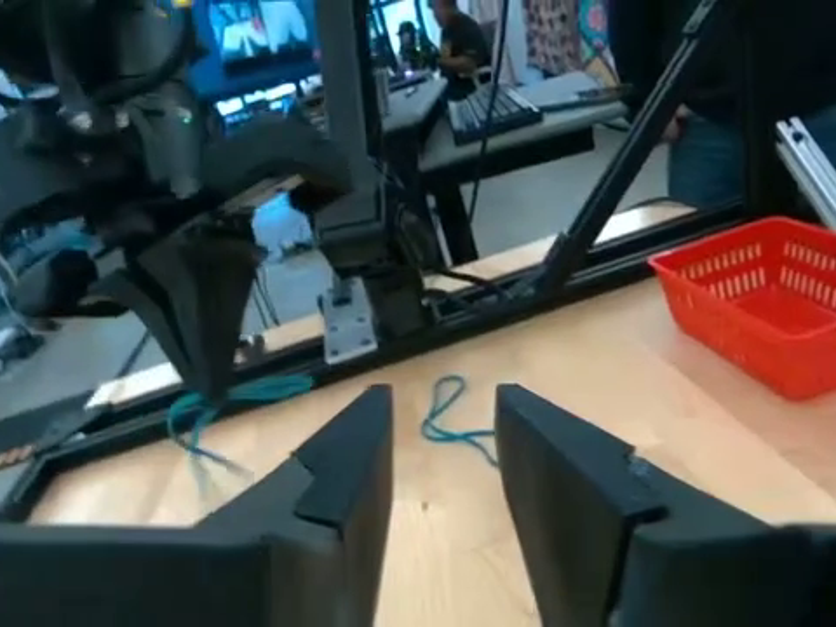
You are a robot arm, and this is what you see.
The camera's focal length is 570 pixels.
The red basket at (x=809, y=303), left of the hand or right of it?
right
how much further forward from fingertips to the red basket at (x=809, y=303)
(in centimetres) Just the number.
30.1
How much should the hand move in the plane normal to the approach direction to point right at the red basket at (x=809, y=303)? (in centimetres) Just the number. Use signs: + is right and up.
29.6, -7.6
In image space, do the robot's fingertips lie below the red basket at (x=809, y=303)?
yes
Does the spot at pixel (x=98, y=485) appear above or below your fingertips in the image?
below
